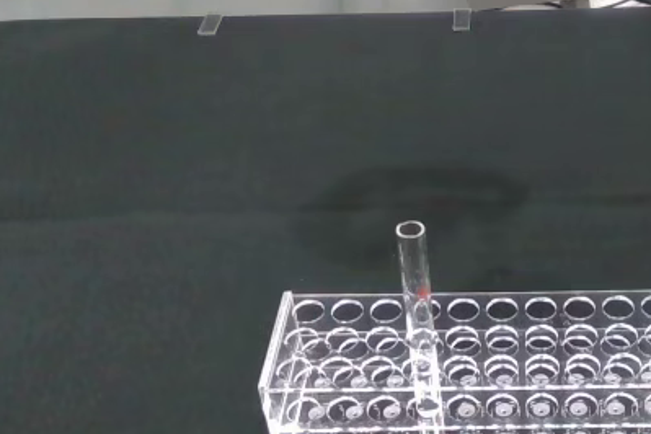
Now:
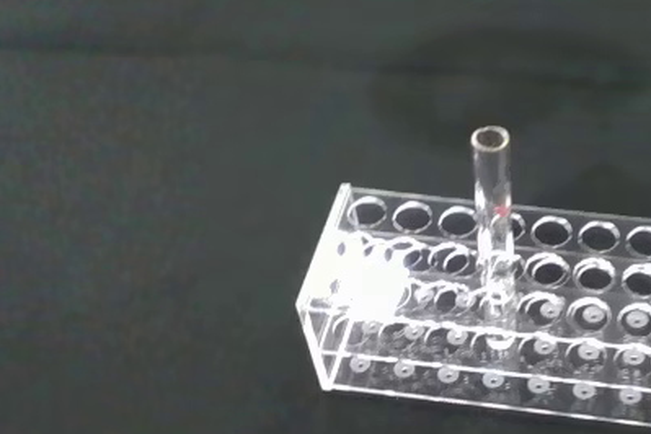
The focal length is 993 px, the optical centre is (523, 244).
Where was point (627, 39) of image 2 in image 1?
[505, 167]
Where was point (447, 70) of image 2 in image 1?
[357, 204]
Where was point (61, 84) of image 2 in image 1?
[12, 248]
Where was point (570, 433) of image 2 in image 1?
out of view
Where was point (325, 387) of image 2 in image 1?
out of view
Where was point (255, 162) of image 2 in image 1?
[197, 294]
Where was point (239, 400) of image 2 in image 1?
out of view
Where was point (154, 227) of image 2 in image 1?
[112, 356]
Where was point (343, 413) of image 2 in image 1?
out of view
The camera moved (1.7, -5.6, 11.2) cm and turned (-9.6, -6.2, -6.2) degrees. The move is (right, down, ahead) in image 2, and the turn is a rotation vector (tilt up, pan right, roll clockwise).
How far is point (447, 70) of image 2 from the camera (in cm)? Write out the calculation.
Match in image 1: (357, 204)
Lens distortion: small
Without the rotation = (357, 204) rotated by (9.6, 6.2, 6.2) degrees = (478, 24)
Shift in y = 24 − 70 = -46 px
Pixels from centre = 24 − 244 = -220 px
Depth = (focal length × move down − pixels from centre × move ahead) ÷ shift = (993 × (-5.6) − (-220) × 11.2) ÷ (-46) = (-5560.8 − (-2464)) ÷ (-46) = -3096.8 ÷ (-46) = 67.3 cm
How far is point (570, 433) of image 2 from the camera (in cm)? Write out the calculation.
Match in image 1: out of view, so can't triangulate
Depth ≈ 50.4 cm
